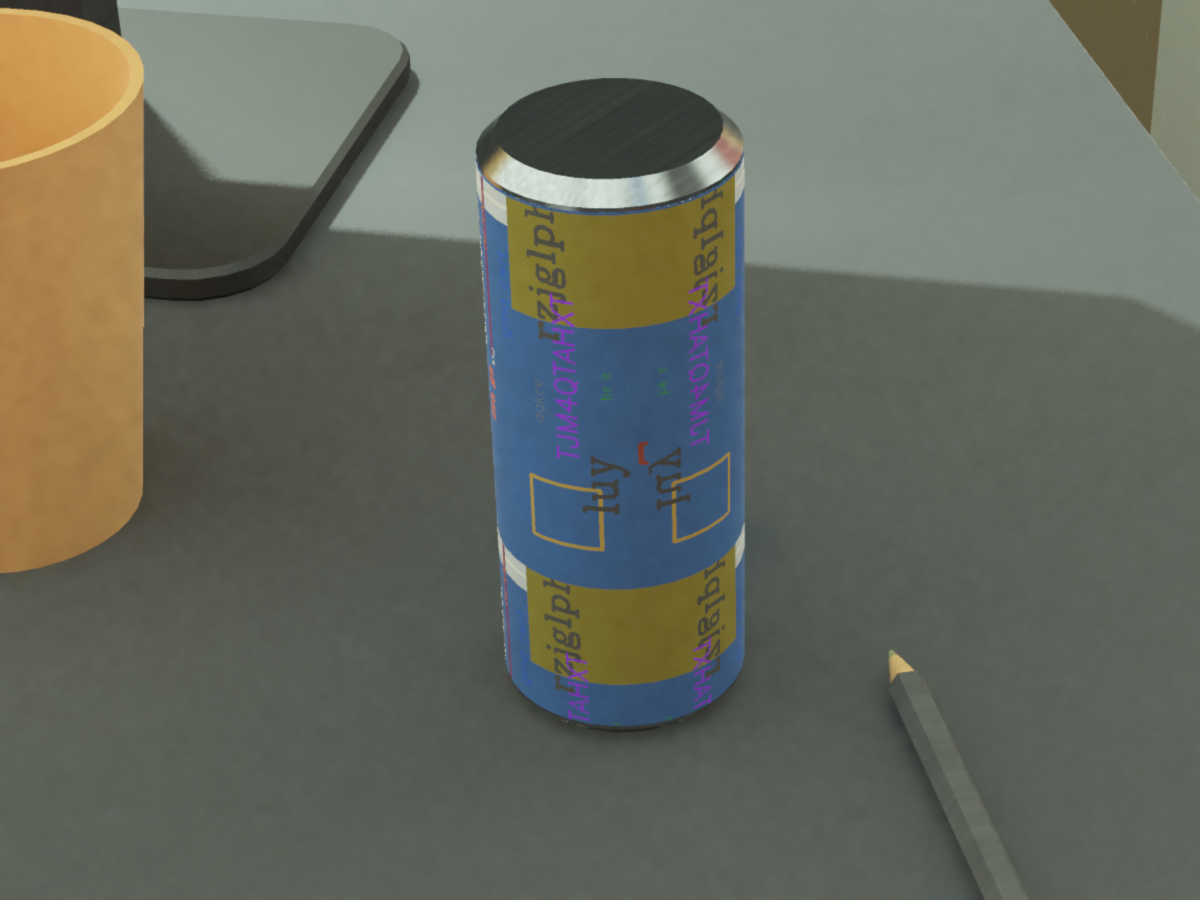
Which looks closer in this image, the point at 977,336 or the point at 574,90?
the point at 574,90

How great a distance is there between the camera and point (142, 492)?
671 mm

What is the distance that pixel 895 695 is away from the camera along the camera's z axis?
0.586m

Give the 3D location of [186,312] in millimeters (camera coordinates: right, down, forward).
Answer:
(-114, -38, 746)

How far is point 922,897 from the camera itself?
54.0 centimetres

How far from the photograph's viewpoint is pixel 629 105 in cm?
54.0

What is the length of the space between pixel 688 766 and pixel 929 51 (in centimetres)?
36.7

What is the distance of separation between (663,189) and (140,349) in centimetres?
18.0

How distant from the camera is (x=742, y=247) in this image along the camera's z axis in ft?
1.776

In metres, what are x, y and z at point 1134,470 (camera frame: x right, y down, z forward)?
(0.131, 0.005, 0.667)

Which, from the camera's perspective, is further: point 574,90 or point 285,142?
point 285,142

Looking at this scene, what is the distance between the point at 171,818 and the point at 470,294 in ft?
0.738

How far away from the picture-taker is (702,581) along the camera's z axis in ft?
1.861

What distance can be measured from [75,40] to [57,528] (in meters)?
0.115

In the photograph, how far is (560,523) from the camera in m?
0.555

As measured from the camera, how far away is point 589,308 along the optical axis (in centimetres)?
52.5

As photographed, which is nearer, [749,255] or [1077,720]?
[1077,720]
